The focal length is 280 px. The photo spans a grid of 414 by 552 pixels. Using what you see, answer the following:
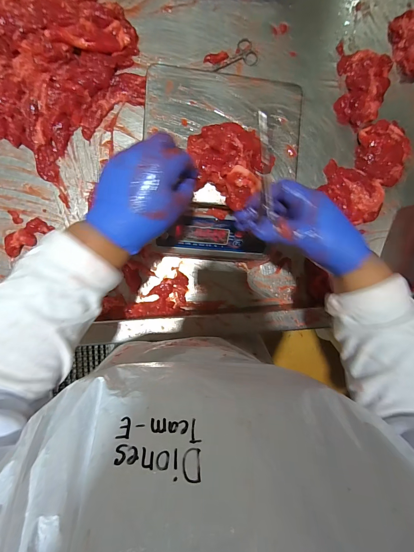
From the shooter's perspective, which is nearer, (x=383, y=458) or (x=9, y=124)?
(x=383, y=458)

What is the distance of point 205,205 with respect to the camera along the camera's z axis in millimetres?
423

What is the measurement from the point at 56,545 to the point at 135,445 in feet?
0.179

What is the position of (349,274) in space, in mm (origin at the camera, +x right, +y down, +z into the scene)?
(169, -2, 335)

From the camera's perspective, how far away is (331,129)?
1.813 ft

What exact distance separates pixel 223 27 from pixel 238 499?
0.702 m

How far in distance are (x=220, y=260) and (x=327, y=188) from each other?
0.255 m

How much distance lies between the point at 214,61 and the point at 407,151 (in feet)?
1.344

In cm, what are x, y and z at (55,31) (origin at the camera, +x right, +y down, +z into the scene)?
(-24.5, -39.5, 45.6)

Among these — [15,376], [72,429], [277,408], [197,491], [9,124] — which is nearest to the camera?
[197,491]

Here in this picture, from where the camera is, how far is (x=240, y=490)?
0.510 feet

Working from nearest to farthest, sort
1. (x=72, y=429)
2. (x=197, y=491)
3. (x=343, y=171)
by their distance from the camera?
(x=197, y=491)
(x=72, y=429)
(x=343, y=171)

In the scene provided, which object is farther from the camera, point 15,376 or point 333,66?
point 333,66

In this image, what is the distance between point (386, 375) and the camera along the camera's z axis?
315 mm

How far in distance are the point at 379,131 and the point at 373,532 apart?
0.619 meters

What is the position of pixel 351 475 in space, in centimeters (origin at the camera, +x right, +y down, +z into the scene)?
(9.4, 13.0, 18.3)

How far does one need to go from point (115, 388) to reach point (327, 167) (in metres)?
0.545

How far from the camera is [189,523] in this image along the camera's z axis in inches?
5.64

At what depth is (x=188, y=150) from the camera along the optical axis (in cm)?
39.3

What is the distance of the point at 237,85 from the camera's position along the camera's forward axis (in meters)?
0.406

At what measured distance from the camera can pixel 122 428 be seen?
0.183 metres

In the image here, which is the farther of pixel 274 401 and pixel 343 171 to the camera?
pixel 343 171

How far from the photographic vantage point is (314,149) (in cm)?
55.3
